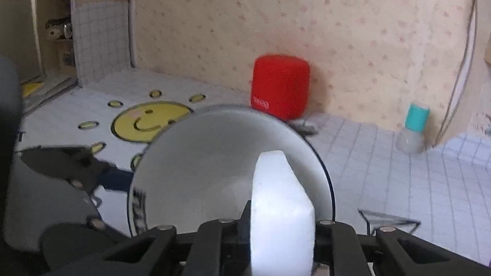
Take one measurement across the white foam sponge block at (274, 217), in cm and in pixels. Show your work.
Real span: about 1.9 cm
Edges: (250, 217), (314, 219)
Span in the image = sqrt((314 - 250)^2 + (219 - 217)^2) = 64 px
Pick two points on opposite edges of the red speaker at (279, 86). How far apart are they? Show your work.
Real span: about 7.5 cm
Edges: (251, 84), (308, 89)
Span in the image = sqrt((308 - 251)^2 + (89 - 84)^2) = 57 px
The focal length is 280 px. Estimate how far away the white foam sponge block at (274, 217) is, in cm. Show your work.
Depth = focal length * real span / span in the image = 280 * 1.9 / 64 = 8.3 cm
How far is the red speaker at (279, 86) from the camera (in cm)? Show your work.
Depth = focal length * real span / span in the image = 280 * 7.5 / 57 = 36.8 cm
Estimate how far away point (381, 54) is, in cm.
33.4
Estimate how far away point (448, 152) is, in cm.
32.8
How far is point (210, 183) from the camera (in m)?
0.16
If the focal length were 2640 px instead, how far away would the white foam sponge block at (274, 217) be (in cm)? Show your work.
Depth = focal length * real span / span in the image = 2640 * 1.9 / 64 = 78.4 cm
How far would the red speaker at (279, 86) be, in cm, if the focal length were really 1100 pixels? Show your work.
Depth = focal length * real span / span in the image = 1100 * 7.5 / 57 = 144.7 cm
